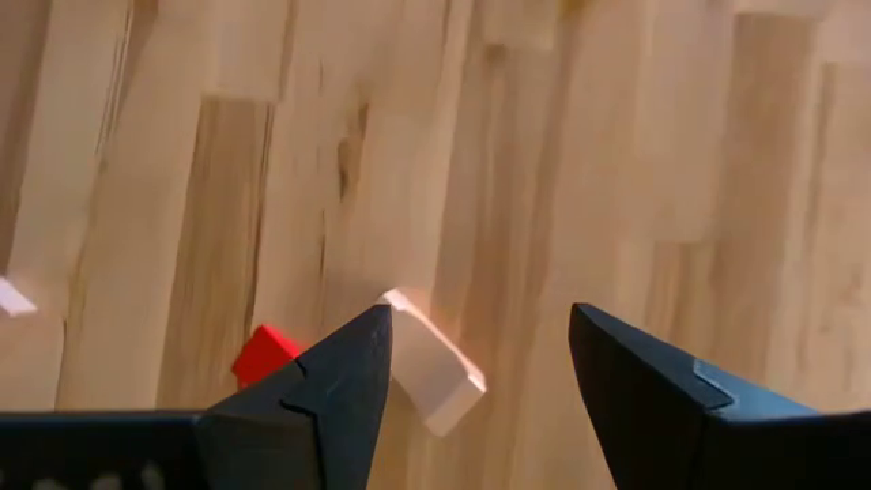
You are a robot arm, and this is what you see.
In the eye-in-hand camera, the up/down gap between the gripper's aim and the wood block at pixel (442,381) is 7.6 cm down.
To line up with the wood block at pixel (442,381), the gripper must shift left.
The side offset from the fingertips to the red block at pixel (270,349) works out to 9.6 cm to the left.
In this camera frame, the fingers aim at the red block at pixel (270,349) once they move down.
